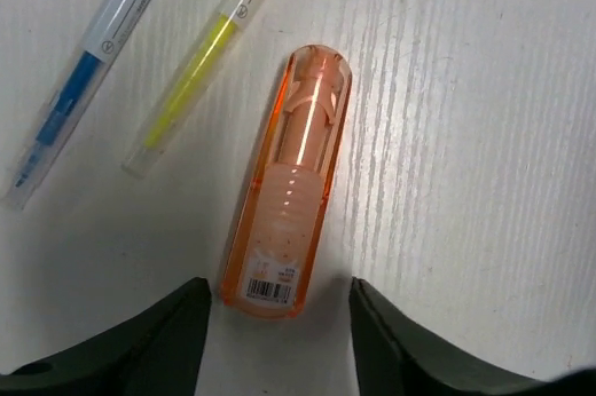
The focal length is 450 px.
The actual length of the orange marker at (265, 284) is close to 8.7 cm.
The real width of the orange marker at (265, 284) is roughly 2.4 cm.
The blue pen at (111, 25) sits 13.1 cm from the camera.
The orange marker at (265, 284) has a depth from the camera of 13.9 cm.
